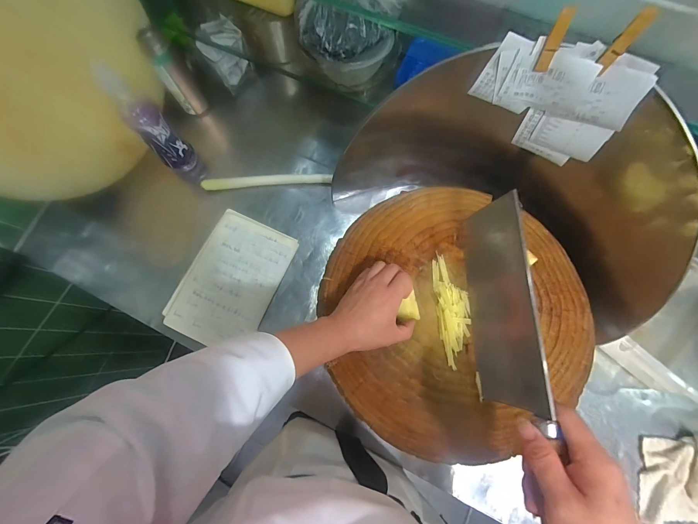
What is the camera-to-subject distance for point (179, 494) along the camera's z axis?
0.826 ft

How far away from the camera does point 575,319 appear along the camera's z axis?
1.480ft

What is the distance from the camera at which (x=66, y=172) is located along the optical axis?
0.782m

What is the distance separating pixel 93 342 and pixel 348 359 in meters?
0.893

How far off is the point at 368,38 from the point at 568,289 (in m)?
0.541

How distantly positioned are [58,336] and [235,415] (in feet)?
2.855

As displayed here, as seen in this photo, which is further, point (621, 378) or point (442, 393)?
point (621, 378)

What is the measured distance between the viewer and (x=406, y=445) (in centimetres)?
41.8

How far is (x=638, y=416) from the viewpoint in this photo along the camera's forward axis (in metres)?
0.521

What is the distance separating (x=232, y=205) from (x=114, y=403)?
0.473m

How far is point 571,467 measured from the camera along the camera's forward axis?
0.844ft

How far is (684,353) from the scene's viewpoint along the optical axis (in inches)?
21.70

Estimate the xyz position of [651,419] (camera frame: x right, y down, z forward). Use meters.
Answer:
(0.523, 0.272, 0.521)

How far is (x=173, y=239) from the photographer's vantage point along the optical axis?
59.4 cm

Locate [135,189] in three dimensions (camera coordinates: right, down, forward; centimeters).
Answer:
(-44.6, -15.1, 62.8)

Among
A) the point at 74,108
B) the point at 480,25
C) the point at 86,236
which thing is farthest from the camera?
the point at 74,108

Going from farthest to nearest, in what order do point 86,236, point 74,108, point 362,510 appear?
point 74,108
point 86,236
point 362,510

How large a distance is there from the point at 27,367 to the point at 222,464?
859 mm

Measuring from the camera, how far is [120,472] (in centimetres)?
20.5

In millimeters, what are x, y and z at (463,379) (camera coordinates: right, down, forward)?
(166, 171, 438)

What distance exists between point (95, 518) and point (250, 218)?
0.520 metres

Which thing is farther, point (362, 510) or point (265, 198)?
point (265, 198)

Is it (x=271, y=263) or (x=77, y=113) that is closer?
(x=271, y=263)
